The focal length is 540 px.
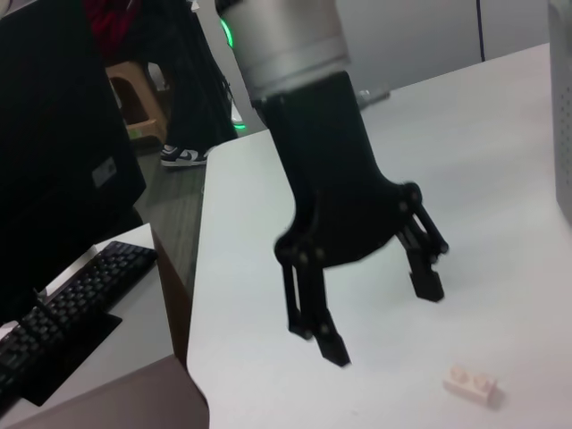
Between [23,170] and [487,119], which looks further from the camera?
[23,170]

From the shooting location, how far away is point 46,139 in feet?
2.379

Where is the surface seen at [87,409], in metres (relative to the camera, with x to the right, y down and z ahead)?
(-0.286, 0.269, 0.767)

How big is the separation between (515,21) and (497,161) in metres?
0.362

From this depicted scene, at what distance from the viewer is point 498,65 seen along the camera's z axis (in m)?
0.702

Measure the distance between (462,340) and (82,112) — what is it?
60.3cm

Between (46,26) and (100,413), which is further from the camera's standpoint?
(100,413)

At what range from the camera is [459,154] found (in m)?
0.579

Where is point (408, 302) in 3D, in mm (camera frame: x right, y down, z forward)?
(96, 69, 443)

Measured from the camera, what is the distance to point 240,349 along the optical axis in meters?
0.456

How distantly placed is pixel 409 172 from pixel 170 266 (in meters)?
0.596

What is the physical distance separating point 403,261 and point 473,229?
0.070m

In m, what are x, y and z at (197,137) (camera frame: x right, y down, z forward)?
(-0.400, -0.343, 2.306)

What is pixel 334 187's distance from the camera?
272 millimetres

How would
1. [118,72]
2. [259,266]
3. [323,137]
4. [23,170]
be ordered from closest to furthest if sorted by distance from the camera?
[323,137]
[259,266]
[23,170]
[118,72]

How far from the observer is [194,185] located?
215.3 centimetres

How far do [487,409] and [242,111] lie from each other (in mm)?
587

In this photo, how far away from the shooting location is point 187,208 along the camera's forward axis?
2032 millimetres

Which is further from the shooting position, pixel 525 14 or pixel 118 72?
pixel 118 72

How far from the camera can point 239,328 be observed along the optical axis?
474mm

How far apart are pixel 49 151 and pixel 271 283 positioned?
1.353ft

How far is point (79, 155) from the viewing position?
0.781 meters

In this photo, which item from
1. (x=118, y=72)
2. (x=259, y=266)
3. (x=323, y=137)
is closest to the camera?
(x=323, y=137)
